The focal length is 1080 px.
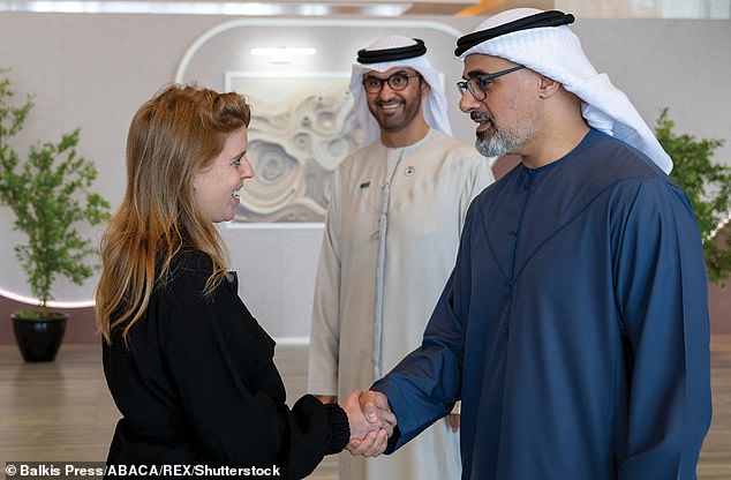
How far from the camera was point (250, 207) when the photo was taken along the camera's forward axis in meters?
9.16

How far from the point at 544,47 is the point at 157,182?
893mm

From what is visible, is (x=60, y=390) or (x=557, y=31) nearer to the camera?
(x=557, y=31)

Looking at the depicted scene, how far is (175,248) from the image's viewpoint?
7.04 feet

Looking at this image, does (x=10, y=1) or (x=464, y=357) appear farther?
(x=10, y=1)

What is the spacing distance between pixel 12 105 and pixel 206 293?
749 cm

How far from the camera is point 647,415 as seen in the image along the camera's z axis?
6.72 feet

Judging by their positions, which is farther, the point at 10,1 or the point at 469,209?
the point at 10,1

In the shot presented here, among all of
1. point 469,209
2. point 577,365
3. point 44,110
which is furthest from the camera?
point 44,110

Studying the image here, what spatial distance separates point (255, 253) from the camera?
30.3 feet

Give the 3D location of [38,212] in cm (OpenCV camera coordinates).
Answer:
(-254, -21, 838)

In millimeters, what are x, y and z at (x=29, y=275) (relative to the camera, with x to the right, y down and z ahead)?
(-2821, 295, 9039)

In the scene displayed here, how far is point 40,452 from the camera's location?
568 centimetres

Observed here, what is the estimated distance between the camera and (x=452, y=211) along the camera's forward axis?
11.7 ft

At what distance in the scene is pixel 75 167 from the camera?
860 cm

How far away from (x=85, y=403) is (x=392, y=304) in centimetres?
401

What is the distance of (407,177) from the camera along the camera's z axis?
3.64 metres

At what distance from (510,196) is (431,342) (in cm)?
42

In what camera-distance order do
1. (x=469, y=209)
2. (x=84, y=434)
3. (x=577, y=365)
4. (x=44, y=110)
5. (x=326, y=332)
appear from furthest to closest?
(x=44, y=110), (x=84, y=434), (x=326, y=332), (x=469, y=209), (x=577, y=365)

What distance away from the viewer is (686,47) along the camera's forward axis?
965 cm

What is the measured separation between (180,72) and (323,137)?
4.35 feet

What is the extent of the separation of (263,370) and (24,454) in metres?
3.88

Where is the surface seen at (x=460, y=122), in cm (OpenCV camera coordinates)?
(83, -102, 936)
